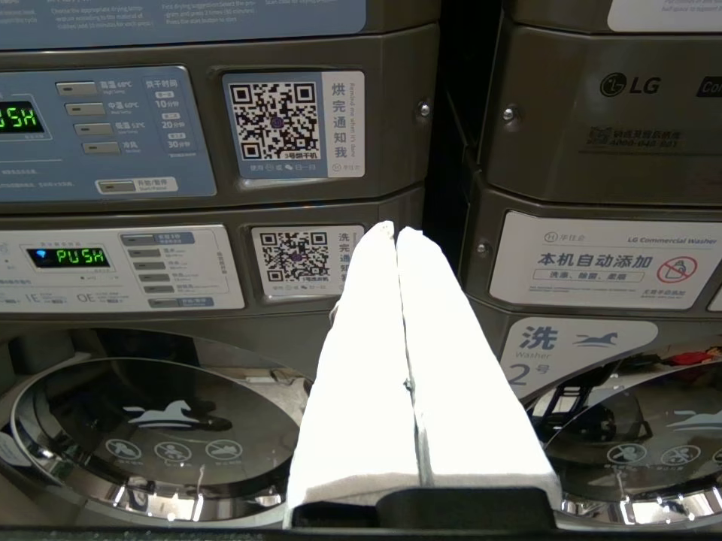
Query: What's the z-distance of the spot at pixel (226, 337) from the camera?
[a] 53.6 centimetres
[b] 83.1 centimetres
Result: [a] 53.6 centimetres
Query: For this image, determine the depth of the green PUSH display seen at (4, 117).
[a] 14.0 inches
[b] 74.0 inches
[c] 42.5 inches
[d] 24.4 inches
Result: [a] 14.0 inches
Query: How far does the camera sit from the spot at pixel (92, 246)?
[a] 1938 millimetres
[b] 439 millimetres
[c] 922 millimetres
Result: [b] 439 millimetres
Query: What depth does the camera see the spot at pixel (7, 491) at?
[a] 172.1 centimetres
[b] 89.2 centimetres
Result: [b] 89.2 centimetres
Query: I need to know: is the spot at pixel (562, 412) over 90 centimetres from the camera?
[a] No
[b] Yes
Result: [a] No
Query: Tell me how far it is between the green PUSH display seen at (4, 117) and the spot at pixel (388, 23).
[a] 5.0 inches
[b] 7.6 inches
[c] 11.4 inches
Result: [c] 11.4 inches
